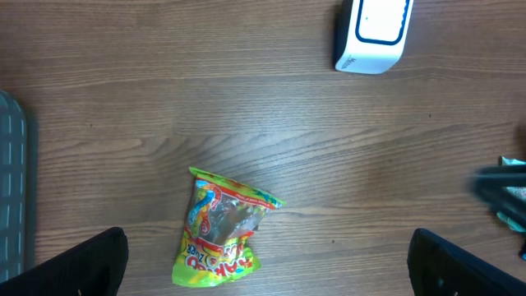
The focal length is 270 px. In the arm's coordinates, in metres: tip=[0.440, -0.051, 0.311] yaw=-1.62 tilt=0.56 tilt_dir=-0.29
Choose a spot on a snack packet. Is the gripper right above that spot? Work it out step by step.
Snack packet: pixel (231, 205)
Where the gripper would land: (233, 188)
Offset right in the picture ~ -0.003 m
Offset up in the picture ~ -0.022 m
Picture right, in the arm's axes = (cos(yaw), sin(yaw)) = (cos(-1.62), sin(-1.62)) = (-0.049, -0.999)
Picture up, in the arm's axes = (-sin(yaw), cos(yaw)) = (0.999, -0.049)
Move = offset right * picture right + offset up * picture up = -0.003 * (-0.049, -0.999) + (-0.022) * (0.999, -0.049) = (-0.022, 0.004) m
Target = tip + move = (0.440, -0.051) + (-0.022, 0.004) = (0.418, -0.047) m
Distance to move = sqrt((-0.022)**2 + 0.004**2) = 0.022 m
Lined up (within 0.02 m)? 0.022 >= 0.02, so no
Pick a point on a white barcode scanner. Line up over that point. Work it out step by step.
White barcode scanner: pixel (373, 20)
Where the gripper would land: (233, 188)
Offset right in the picture ~ 0.191 m
Offset up in the picture ~ 0.240 m
Picture right, in the arm's axes = (cos(yaw), sin(yaw)) = (cos(-1.62), sin(-1.62)) = (-0.049, -0.999)
Picture up, in the arm's axes = (-sin(yaw), cos(yaw)) = (0.999, -0.049)
Move = offset right * picture right + offset up * picture up = 0.191 * (-0.049, -0.999) + 0.240 * (0.999, -0.049) = (0.230, -0.203) m
Target = tip + move = (0.440, -0.051) + (0.230, -0.203) = (0.670, -0.254) m
Distance to move = sqrt(0.230**2 + (-0.203)**2) = 0.307 m
Lined up to begin with (within 0.02 m)? 0.307 >= 0.02, so no
